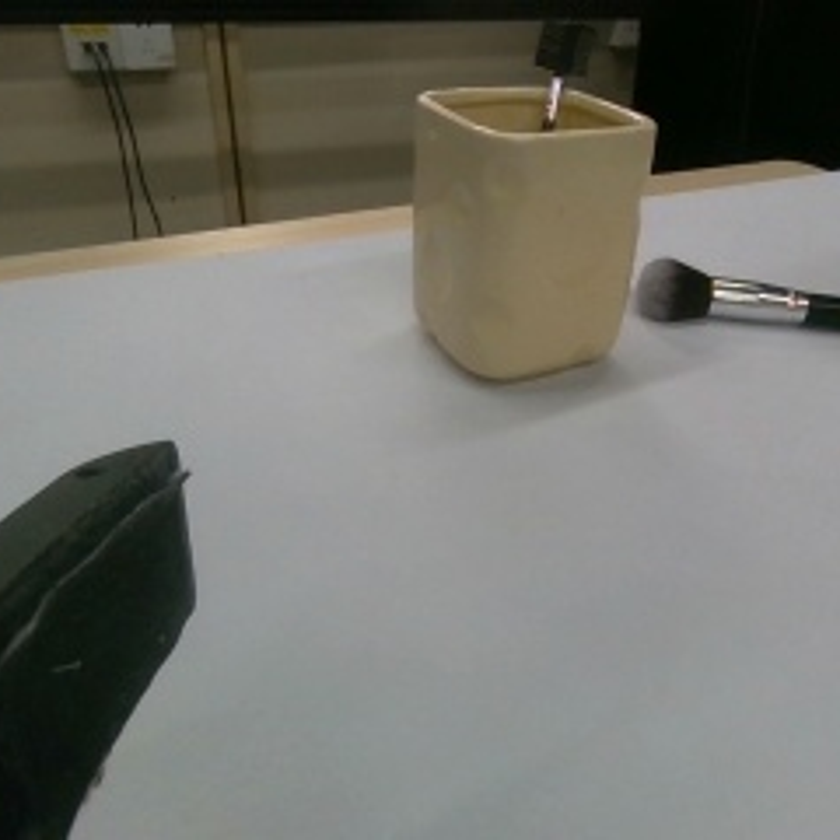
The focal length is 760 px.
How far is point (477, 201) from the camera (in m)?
0.290
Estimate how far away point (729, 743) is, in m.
0.197
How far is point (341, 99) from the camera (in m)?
1.532
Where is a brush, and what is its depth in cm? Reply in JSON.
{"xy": [680, 295], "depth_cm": 39.3}
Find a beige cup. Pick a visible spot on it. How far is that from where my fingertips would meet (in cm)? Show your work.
Where the fingertips would meet: pixel (531, 470), depth: about 11.4 cm
Beige cup: pixel (523, 190), depth: about 28.4 cm
Forward = object depth - fingertip depth = 28.4 - 11.4 = 17.0 cm
Right of the fingertips: about 1.1 cm
Down from the fingertips: about -9.3 cm
Straight-line distance = sqrt(forward^2 + right^2 + down^2) = sqrt(17.0^2 + 1.1^2 + (-9.3)^2) = 19.4 cm
